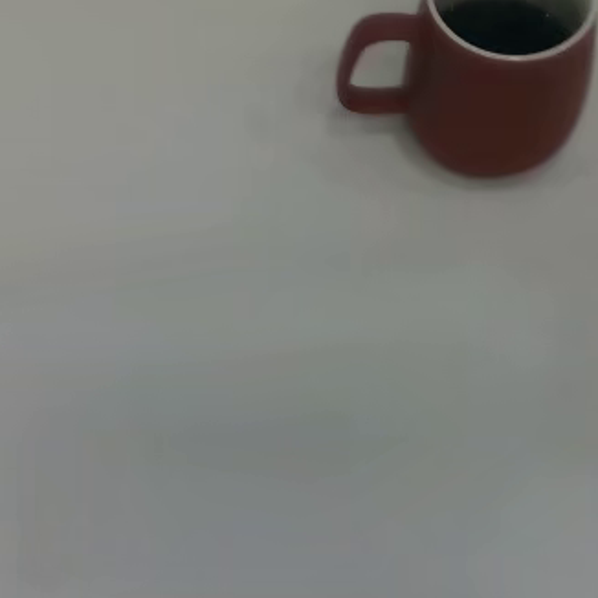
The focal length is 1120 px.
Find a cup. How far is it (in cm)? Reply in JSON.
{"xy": [498, 77], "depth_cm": 50.4}
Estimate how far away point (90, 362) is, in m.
0.519
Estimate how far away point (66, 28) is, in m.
0.603
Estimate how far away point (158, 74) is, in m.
0.591
